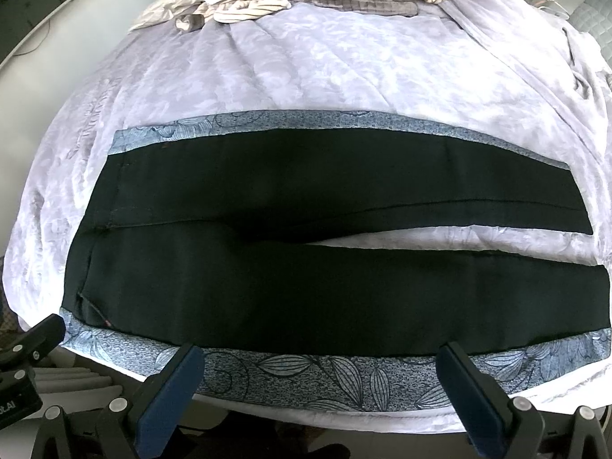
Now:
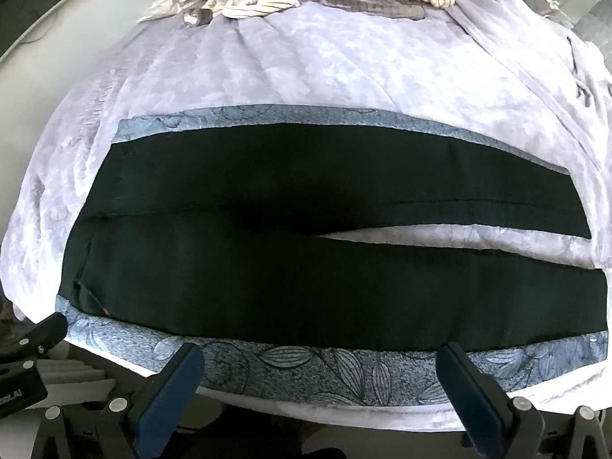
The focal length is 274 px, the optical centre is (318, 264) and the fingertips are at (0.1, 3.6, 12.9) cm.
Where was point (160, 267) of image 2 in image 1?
[160, 279]
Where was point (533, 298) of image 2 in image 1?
[534, 298]
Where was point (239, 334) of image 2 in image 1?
[239, 344]
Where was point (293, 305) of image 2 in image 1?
[291, 314]
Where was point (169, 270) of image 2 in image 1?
[169, 282]
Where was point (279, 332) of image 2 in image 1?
[278, 341]
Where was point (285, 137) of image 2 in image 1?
[279, 143]
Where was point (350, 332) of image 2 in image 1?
[347, 339]
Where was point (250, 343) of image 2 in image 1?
[249, 353]
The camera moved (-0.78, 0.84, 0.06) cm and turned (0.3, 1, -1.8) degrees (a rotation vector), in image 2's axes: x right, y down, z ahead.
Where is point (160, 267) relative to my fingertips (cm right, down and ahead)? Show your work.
Match in image 1: (160, 279)
Lens distortion: too large to triangulate
Depth by eye: about 25.3 cm
Right of the camera: about -16.6 cm
Down from the camera: about 0.3 cm
From the fingertips = (right, down, depth) - fingertips = (-16.6, 0.3, 25.3) - (0.1, 3.6, 12.9) = (-16.7, -3.3, 12.4) cm
Between the fingers? no
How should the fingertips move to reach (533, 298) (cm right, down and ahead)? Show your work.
Match in image 1: (534, 298)
Lens distortion: too large to triangulate
Depth by eye: about 23.1 cm
Right of the camera: about 23.7 cm
Down from the camera: about 3.8 cm
From the fingertips = (right, down, depth) - fingertips = (23.7, 3.8, 23.1) - (0.1, 3.6, 12.9) = (23.6, 0.2, 10.2) cm
Between the fingers? no
